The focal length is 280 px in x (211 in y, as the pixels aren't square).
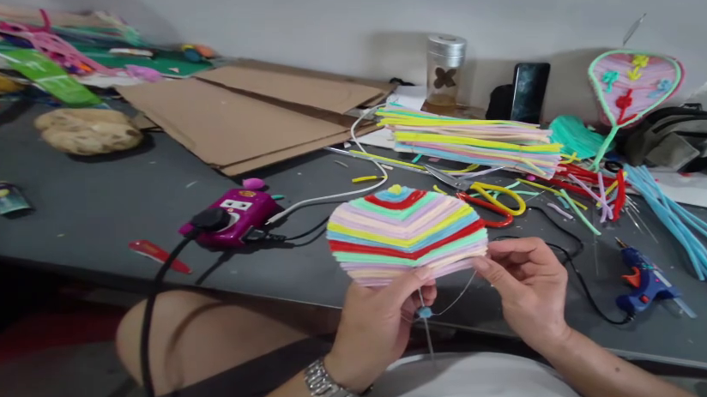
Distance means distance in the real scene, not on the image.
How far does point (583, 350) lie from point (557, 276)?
92 mm

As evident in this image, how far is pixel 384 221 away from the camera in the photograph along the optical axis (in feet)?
0.843

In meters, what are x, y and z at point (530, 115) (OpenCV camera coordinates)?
(0.366, -0.244, 0.529)

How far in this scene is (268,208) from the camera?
45.6cm

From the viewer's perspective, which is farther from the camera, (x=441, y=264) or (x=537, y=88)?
(x=537, y=88)

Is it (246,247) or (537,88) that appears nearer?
(246,247)

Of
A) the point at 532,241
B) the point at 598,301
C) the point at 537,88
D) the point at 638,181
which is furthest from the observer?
the point at 537,88

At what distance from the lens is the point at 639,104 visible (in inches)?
14.37

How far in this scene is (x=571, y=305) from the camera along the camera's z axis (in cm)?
26.9

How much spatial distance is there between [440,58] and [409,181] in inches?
12.07

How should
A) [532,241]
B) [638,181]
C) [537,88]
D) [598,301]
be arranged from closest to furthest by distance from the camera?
[532,241] < [598,301] < [638,181] < [537,88]

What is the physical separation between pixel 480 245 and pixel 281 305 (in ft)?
1.039

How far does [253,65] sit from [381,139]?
0.421 meters

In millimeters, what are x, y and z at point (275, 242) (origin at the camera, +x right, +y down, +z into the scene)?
(-91, 76, 420)

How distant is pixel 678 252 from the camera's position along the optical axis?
28.3 cm

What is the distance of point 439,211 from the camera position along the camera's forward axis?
0.240 meters

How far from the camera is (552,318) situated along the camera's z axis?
0.188 m

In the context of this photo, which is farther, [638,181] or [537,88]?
[537,88]

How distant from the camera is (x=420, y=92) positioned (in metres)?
0.634

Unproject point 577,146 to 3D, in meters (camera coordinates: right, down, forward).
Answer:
(0.432, -0.147, 0.455)

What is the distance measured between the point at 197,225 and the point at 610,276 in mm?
533

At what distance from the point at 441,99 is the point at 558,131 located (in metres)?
0.261

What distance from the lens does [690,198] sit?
345mm
